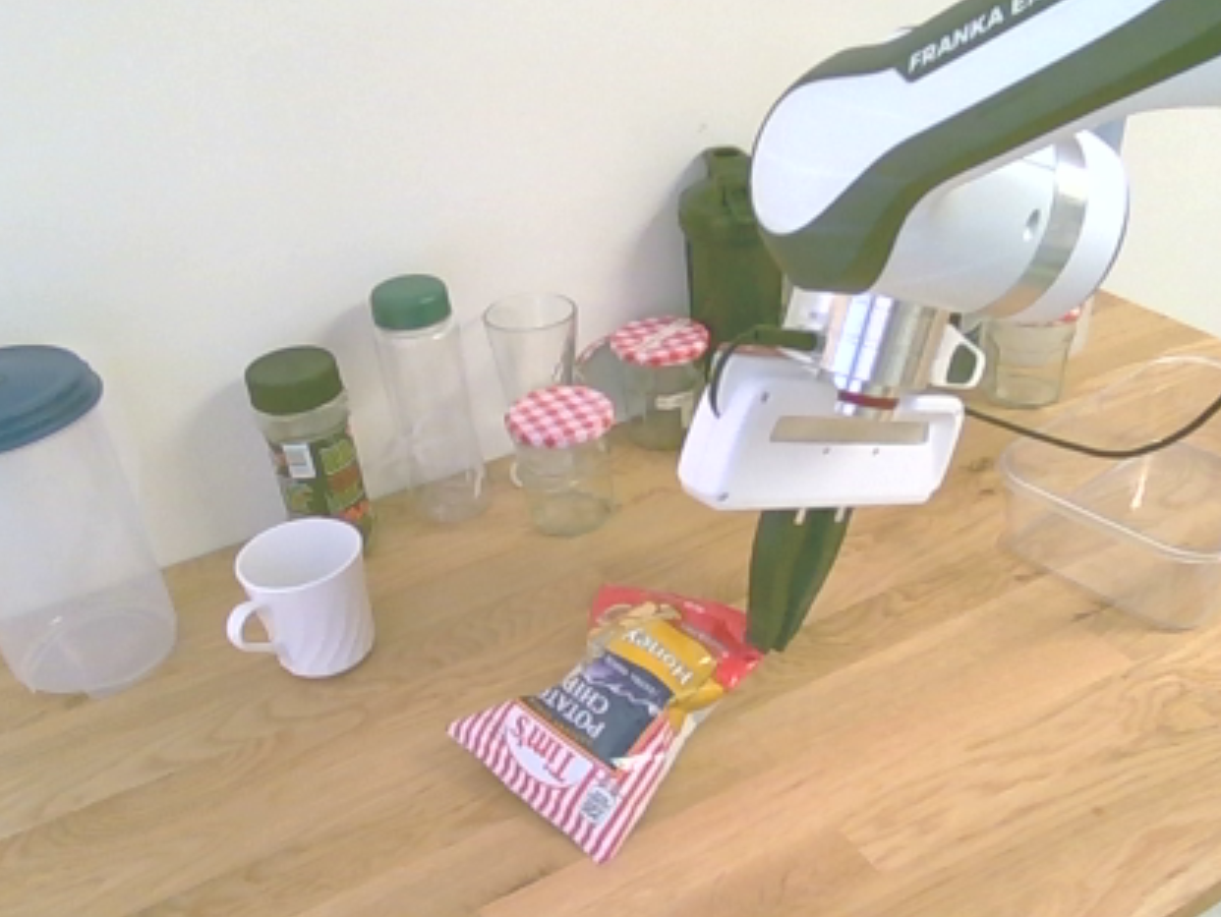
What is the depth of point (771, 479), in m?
0.63
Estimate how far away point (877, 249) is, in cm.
48.0
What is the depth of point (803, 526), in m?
0.67
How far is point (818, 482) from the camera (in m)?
0.65
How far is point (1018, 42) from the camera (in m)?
0.40
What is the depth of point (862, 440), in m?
0.66
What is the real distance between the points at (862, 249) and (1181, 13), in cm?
14.8
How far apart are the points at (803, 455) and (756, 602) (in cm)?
10.5
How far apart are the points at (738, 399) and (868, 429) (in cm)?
10.7
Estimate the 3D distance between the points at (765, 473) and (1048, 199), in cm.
19.6
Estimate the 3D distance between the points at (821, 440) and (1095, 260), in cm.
17.2
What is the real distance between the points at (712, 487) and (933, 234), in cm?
17.7
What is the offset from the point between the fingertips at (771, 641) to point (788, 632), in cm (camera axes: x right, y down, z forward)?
1.1, -0.6, -0.2
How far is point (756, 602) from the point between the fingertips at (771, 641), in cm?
3.3
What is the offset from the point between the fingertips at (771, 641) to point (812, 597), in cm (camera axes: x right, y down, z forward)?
2.4, -2.7, -1.2
